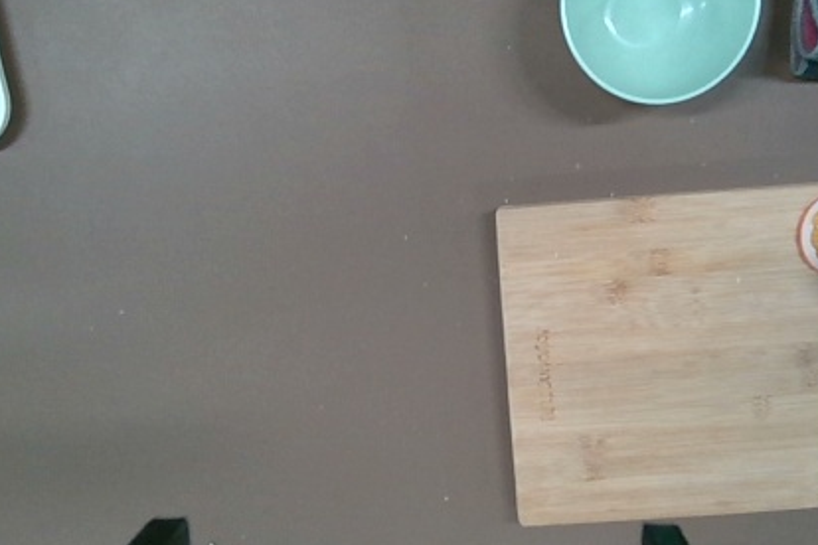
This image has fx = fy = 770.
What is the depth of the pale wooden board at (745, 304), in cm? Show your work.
True size ≈ 23.5 cm
Edge pixels: (737, 191), (761, 510)
Size in the image = √((761 − 737)² + (510 − 191)²) = 320 px
Distance = focal length × true size / size in the image = 770 × 23.5 / 320 = 56.5 cm
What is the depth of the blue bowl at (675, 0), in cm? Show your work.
True size ≈ 11.7 cm
Edge pixels: (562, 0), (759, 0)
Size in the image = 759 − 562 = 197 px
Distance = focal length × true size / size in the image = 770 × 11.7 / 197 = 45.7 cm
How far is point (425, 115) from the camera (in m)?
0.52
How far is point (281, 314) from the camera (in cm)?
55.2
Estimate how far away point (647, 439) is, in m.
0.55
